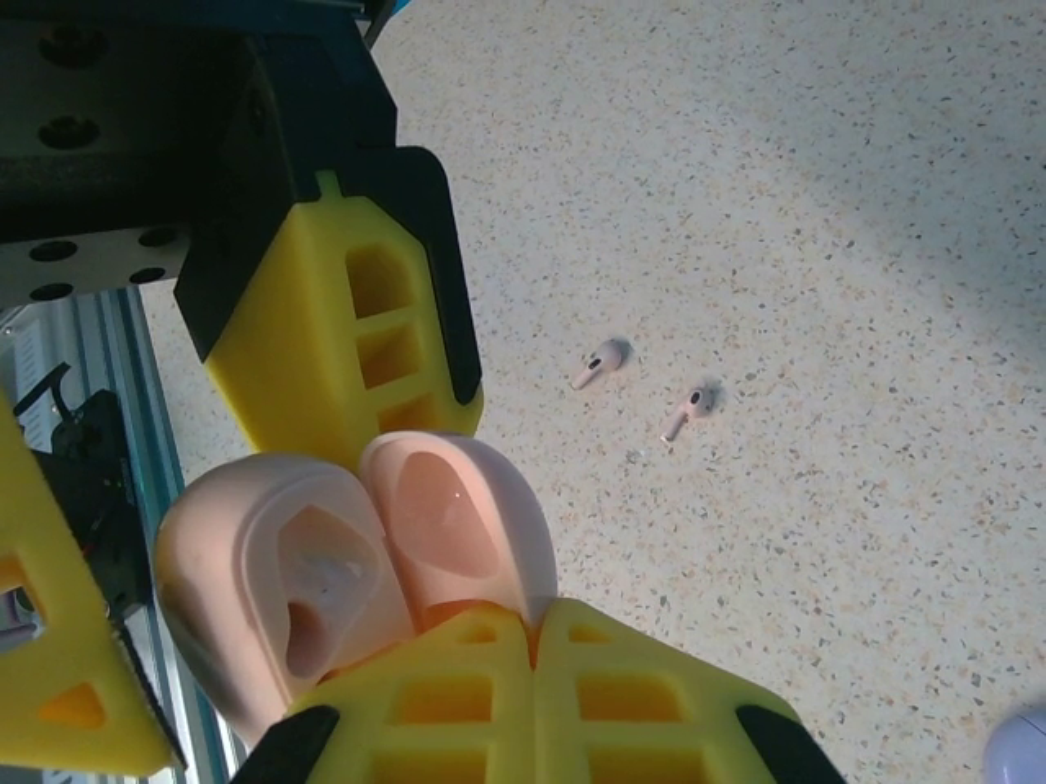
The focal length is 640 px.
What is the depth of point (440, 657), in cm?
7.4
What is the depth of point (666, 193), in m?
0.38
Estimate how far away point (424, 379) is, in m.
0.10
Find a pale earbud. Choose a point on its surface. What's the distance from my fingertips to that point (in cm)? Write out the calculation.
Where the fingertips would meet: pixel (534, 636), depth: about 9.3 cm
Pale earbud: pixel (608, 358), depth: about 34.5 cm
Forward = object depth - fingertip depth = 34.5 - 9.3 = 25.2 cm
Right of the fingertips: about 4.4 cm
Down from the fingertips: about -5.6 cm
Distance = sqrt(forward^2 + right^2 + down^2) = sqrt(25.2^2 + 4.4^2 + (-5.6)^2) = 26.2 cm
